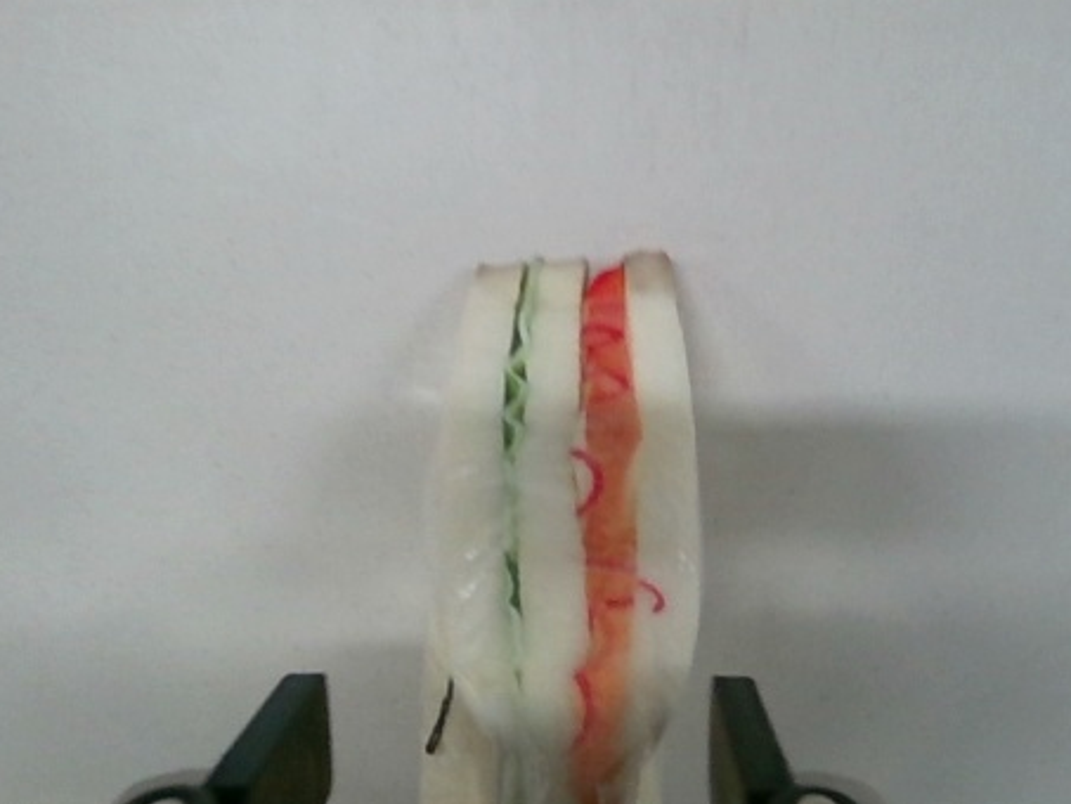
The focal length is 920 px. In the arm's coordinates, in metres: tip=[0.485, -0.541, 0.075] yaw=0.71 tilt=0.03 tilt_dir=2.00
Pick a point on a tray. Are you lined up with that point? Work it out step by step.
Tray: at (117, 310)
Where the gripper would land: (524, 710)
Gap right in the image: about -0.100 m
Gap up in the image: about 0.070 m
Image right, in the arm's axes = (cos(yaw), sin(yaw)) = (cos(0.71), sin(0.71)) = (0.758, 0.652)
Image up, in the arm's axes = (-sin(yaw), cos(yaw)) = (-0.652, 0.758)
Move = gap right * image right + gap up * image up = -0.100 * (0.758, 0.652) + 0.070 * (-0.652, 0.758) = (-0.121, -0.012) m
Target = tip + move = (0.485, -0.541) + (-0.121, -0.012) = (0.364, -0.553) m
Distance to move = sqrt((-0.121)^2 + (-0.012)^2) = 0.122 m
Lined up (within 0.02 m)? 0.122 >= 0.02, so no
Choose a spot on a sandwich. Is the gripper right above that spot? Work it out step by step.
Sandwich: at (566, 549)
Where the gripper would land: (524, 710)
Gap right in the image: about 0.008 m
Gap up in the image: about 0.028 m
Image right, in the arm's axes = (cos(yaw), sin(yaw)) = (cos(0.71), sin(0.71)) = (0.758, 0.652)
Image up, in the arm's axes = (-sin(yaw), cos(yaw)) = (-0.652, 0.758)
Move = gap right * image right + gap up * image up = 0.008 * (0.758, 0.652) + 0.028 * (-0.652, 0.758) = (-0.012, 0.026) m
Target = tip + move = (0.485, -0.541) + (-0.012, 0.026) = (0.473, -0.515) m
Distance to move = sqrt((-0.012)^2 + 0.026^2) = 0.029 m
Lined up (within 0.02 m)? 0.029 >= 0.02, so no
